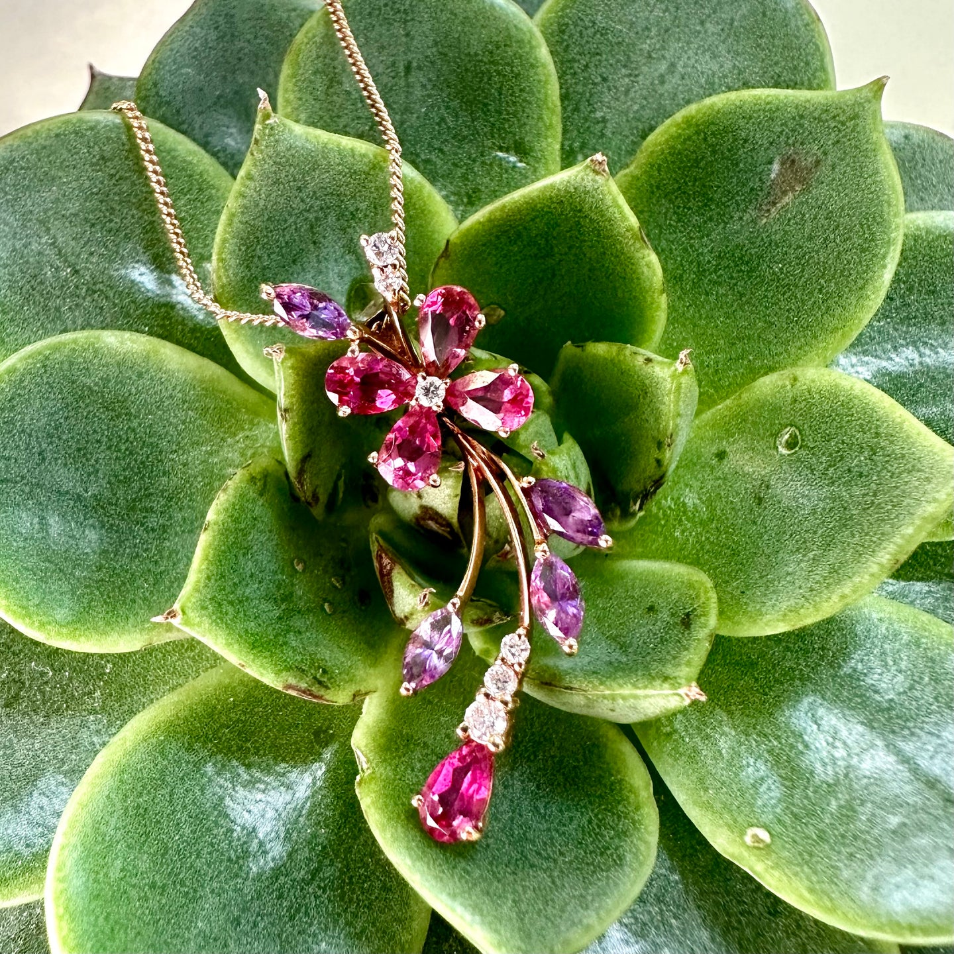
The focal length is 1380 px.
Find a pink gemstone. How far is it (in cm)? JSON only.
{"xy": [458, 795], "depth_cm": 8.8}
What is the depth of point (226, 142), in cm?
11.3
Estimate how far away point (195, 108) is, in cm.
11.2
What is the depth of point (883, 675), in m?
0.094
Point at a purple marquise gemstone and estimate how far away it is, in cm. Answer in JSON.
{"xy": [557, 600], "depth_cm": 9.0}
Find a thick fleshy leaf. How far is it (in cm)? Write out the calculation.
Location: (768, 229)
Endpoints: (713, 403), (805, 95)
Apparent size = √((805 − 713)² + (403 − 95)²) = 321 px
Actual size ≈ 2.3 cm
Distance from the camera = focal length × actual size / apparent size = 1380 × 2.3 / 321 = 9.9 cm
